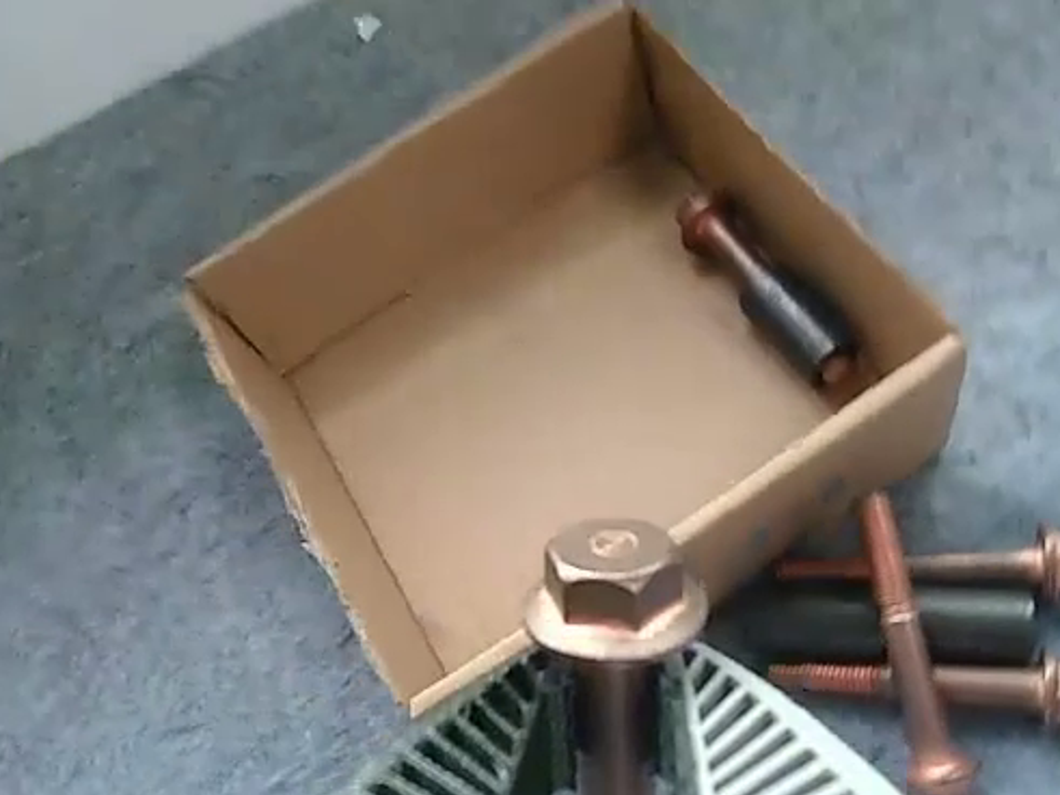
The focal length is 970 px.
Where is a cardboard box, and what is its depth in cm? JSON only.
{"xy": [473, 346], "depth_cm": 31.1}
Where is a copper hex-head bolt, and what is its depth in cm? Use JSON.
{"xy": [618, 603], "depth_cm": 11.7}
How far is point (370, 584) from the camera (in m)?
0.25
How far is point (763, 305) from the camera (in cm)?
27.9
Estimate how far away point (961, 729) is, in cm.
24.0
